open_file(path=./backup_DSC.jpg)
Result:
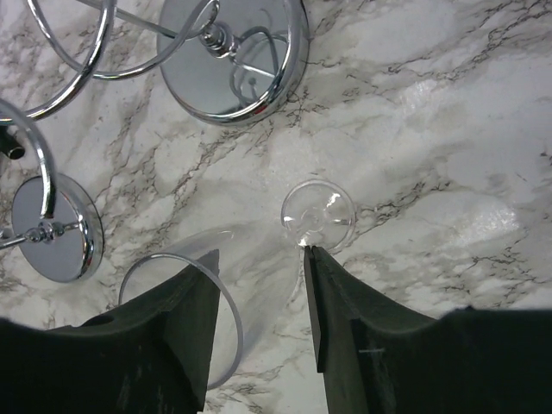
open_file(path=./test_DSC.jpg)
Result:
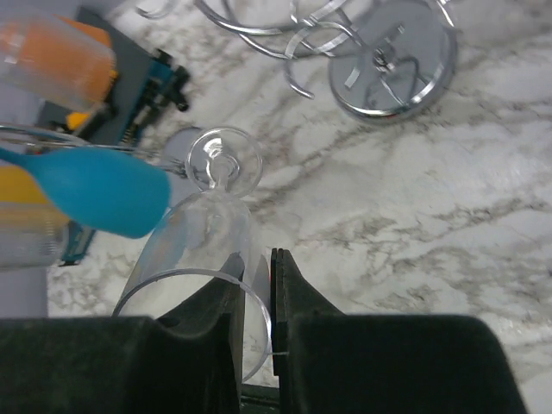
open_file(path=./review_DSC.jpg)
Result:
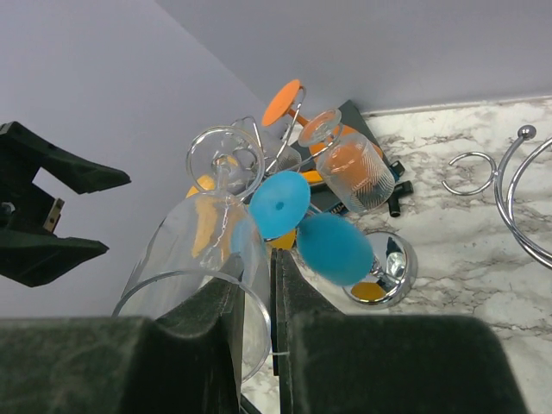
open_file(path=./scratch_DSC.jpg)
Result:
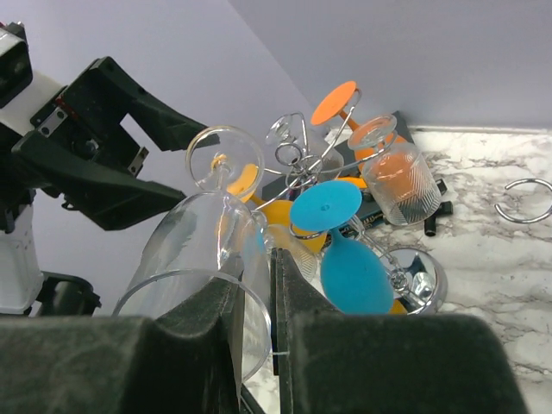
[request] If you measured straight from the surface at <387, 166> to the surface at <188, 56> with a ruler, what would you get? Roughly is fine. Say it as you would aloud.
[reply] Twenty-seven inches.
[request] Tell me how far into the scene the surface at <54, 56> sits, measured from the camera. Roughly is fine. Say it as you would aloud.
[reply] Twenty-eight inches.
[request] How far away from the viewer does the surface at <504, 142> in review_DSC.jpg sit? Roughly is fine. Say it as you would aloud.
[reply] Twenty-three inches.
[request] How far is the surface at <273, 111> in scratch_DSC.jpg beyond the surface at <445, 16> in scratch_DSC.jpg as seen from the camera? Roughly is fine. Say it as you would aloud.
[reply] Eighteen inches.
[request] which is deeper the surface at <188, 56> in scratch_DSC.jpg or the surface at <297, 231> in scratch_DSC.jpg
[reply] The surface at <188, 56> in scratch_DSC.jpg.
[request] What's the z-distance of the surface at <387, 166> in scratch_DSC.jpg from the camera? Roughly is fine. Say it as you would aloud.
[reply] Fourteen inches.
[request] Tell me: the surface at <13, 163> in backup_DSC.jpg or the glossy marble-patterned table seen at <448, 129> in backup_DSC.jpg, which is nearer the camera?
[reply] The glossy marble-patterned table seen at <448, 129> in backup_DSC.jpg.
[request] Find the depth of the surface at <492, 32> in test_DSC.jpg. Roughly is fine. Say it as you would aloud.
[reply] Fourteen inches.
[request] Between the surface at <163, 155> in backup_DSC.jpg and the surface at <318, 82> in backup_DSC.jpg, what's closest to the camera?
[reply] The surface at <318, 82> in backup_DSC.jpg.
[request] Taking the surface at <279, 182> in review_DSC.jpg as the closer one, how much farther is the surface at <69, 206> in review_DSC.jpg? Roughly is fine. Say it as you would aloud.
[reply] Seventeen inches.
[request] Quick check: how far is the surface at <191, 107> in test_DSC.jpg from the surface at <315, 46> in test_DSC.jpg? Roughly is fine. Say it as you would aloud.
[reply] Nine inches.
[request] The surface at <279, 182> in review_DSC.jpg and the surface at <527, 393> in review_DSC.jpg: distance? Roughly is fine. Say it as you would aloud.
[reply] Sixteen inches.
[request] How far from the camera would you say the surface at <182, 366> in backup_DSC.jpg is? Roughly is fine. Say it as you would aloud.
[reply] Four inches.
